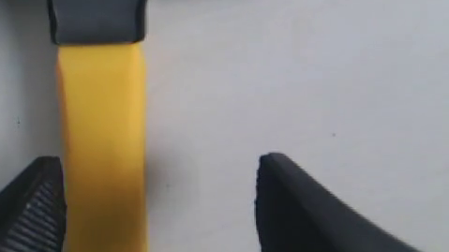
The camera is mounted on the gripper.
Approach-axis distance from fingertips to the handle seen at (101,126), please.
1.4 cm
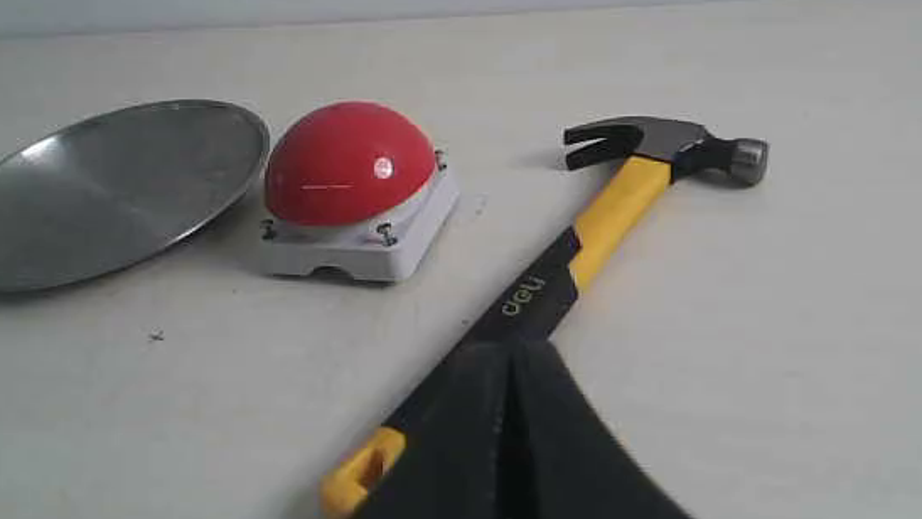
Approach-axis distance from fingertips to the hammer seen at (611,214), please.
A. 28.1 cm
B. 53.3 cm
A
